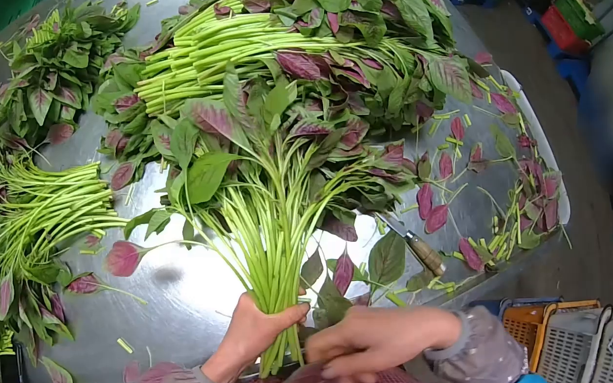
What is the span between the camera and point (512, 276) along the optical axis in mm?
448

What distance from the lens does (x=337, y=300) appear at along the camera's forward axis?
44.0 cm

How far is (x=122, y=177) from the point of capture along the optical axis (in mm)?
439

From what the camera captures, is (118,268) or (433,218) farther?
(433,218)

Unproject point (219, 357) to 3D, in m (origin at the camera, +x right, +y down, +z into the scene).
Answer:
(-0.088, 0.177, 0.274)

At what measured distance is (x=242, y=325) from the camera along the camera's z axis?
29.7 cm

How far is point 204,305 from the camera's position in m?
0.419

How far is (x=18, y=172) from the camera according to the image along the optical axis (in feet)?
1.271

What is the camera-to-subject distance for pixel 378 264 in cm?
46.4

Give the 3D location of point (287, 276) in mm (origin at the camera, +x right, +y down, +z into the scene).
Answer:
(-20, 95, 325)

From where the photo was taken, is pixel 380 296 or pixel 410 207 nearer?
pixel 380 296

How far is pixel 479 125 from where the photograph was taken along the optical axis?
57.0cm

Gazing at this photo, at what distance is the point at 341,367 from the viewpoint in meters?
0.226

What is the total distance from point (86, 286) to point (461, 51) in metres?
0.950

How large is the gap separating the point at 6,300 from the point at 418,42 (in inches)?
28.50

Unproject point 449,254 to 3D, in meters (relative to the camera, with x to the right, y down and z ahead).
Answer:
(0.260, 0.100, 0.485)

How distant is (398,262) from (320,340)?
261mm

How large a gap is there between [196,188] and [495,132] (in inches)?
24.57

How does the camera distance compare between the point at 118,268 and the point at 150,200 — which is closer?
the point at 118,268

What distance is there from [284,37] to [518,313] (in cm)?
126.6

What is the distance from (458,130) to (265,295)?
1.632ft
